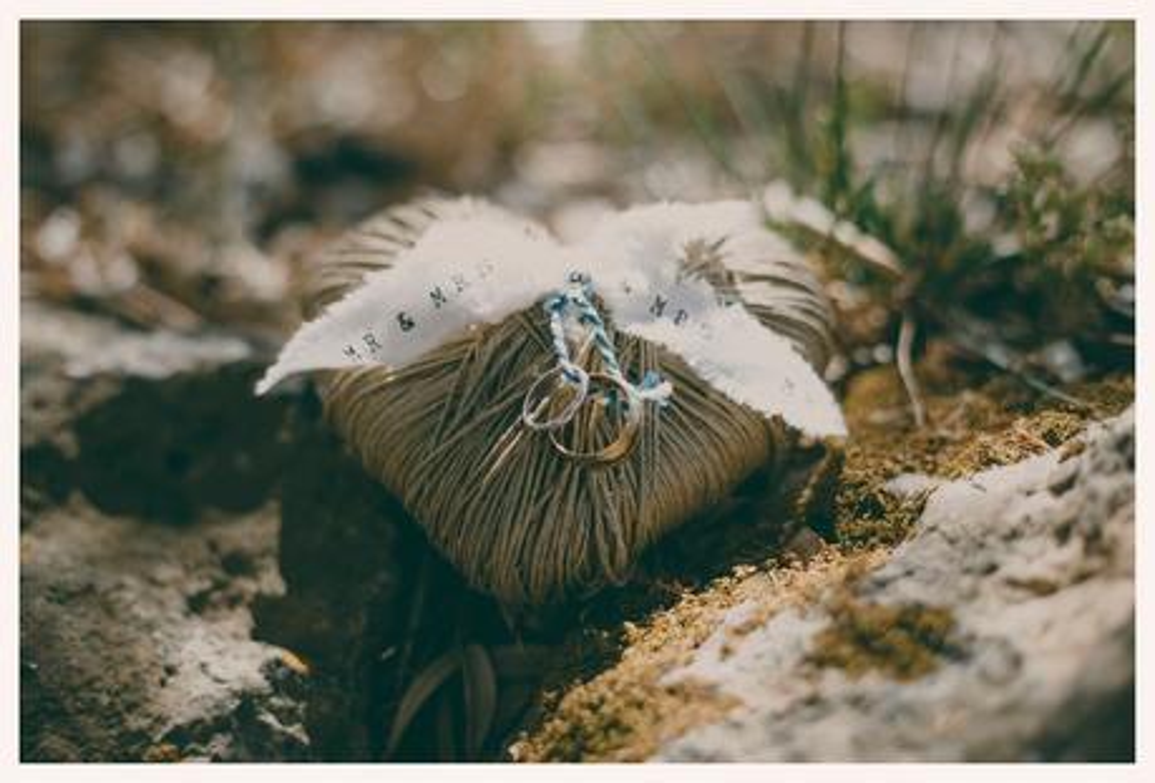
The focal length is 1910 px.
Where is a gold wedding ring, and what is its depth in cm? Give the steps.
Pixel: (620, 439)
Endpoints: (585, 464), (630, 386)
Apparent size = √((630 − 585)² + (464 − 386)²) = 90 px
True size ≈ 2.1 cm
Distance from the camera = focal length × true size / apparent size = 1910 × 2.1 / 90 = 44.6 cm
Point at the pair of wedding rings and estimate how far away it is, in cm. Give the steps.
Pixel: (569, 401)
Endpoints: (527, 391), (637, 431)
Apparent size = √((637 − 527)² + (431 − 391)²) = 117 px
True size ≈ 2.8 cm
Distance from the camera = focal length × true size / apparent size = 1910 × 2.8 / 117 = 45.7 cm
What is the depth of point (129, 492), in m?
0.523
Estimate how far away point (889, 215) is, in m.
0.556
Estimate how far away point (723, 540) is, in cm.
48.4
